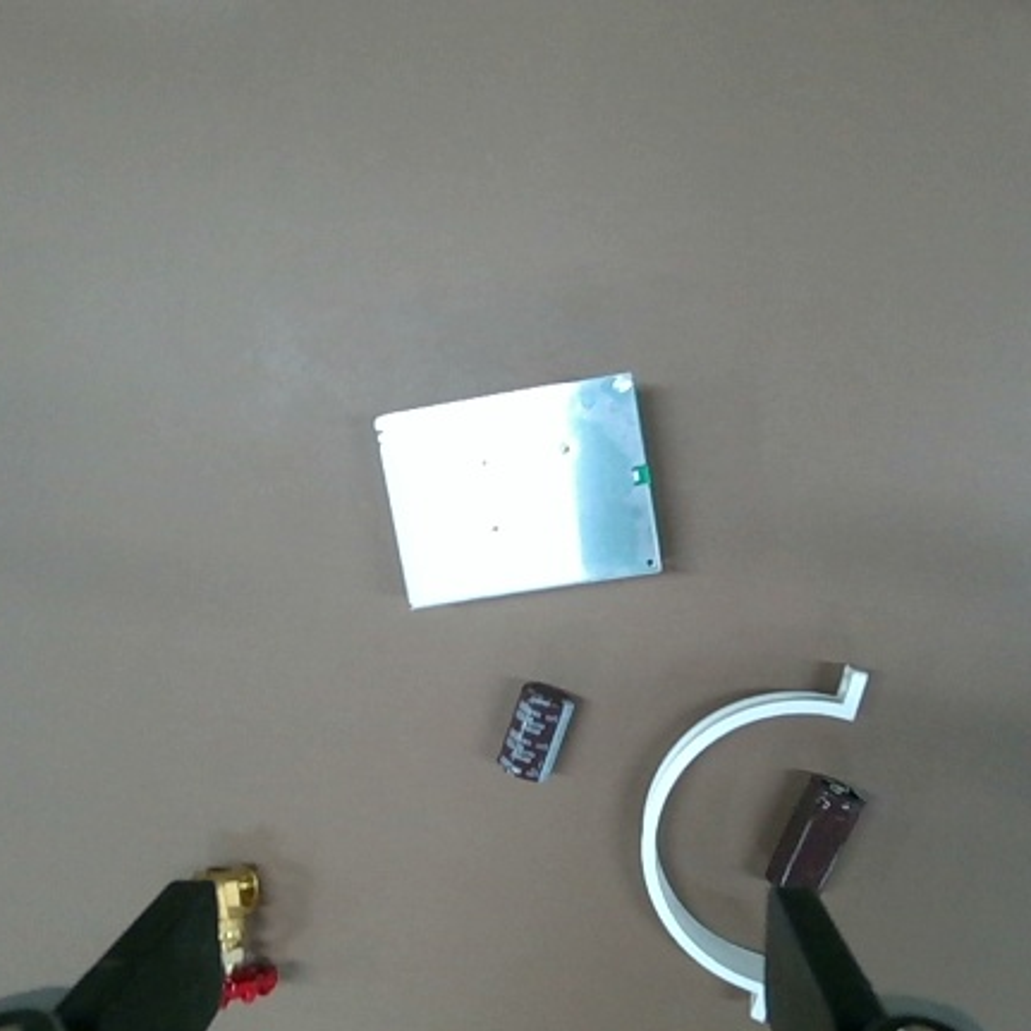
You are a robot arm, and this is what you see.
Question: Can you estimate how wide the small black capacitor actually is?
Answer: around 3 cm

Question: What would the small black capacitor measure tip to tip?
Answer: around 5 cm

